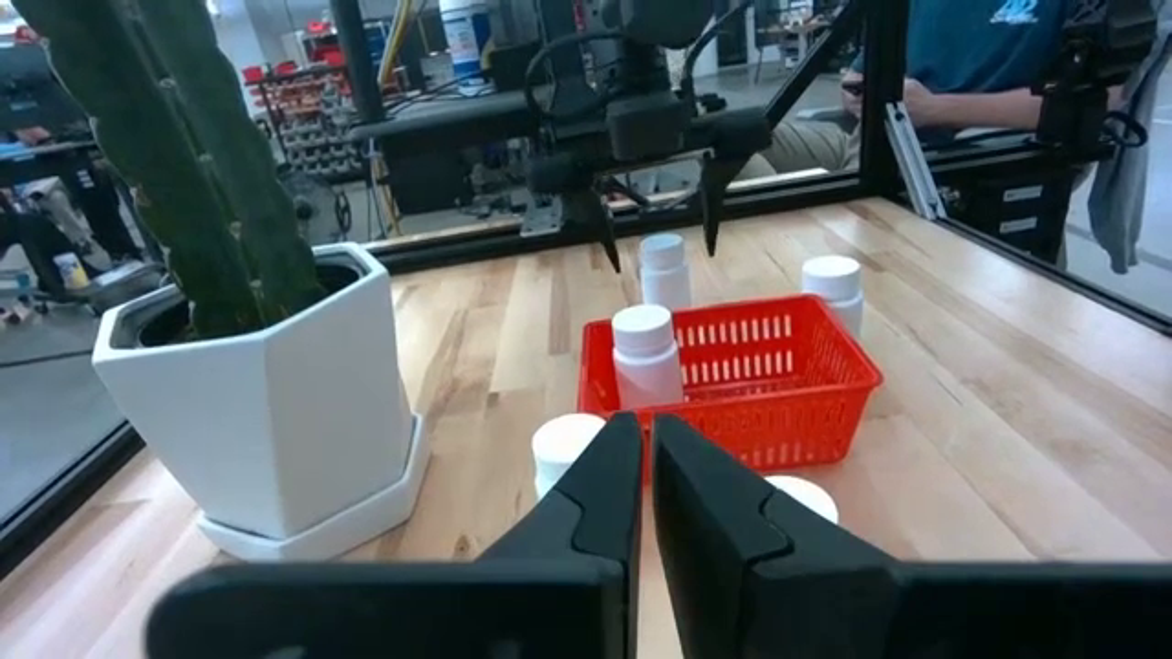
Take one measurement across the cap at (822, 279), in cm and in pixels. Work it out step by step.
True size ~ 3.6 cm
Edge pixels: (803, 279), (859, 279)
Apparent size = 859 - 803 = 56 px
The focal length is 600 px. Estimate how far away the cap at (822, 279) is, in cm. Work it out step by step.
Distance = focal length * true size / apparent size = 600 * 3.6 / 56 = 38.6 cm
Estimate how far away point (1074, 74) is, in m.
0.706
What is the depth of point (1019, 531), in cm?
27.1
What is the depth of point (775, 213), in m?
0.756
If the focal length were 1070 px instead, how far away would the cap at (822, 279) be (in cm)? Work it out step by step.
Distance = focal length * true size / apparent size = 1070 * 3.6 / 56 = 68.8 cm
